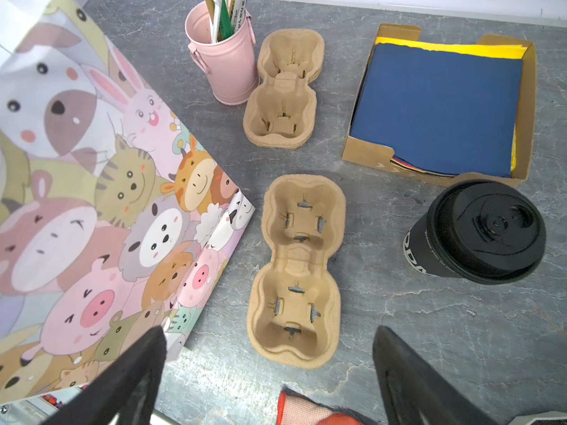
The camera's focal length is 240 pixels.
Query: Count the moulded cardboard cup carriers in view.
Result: There are two moulded cardboard cup carriers.
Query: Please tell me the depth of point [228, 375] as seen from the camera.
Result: ~30.6 cm.
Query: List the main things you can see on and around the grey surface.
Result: I can see a bag with cartoon animals on it, a pink bucket holding pens or brushes, two cardboard cup carriers, a cardboard box with something dark blue in it, and a black lidded cup.
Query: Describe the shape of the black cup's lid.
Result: Round
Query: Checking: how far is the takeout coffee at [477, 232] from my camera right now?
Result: ~21.5 cm.
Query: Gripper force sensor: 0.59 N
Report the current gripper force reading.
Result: 0.59 N
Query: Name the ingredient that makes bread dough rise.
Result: Yeast
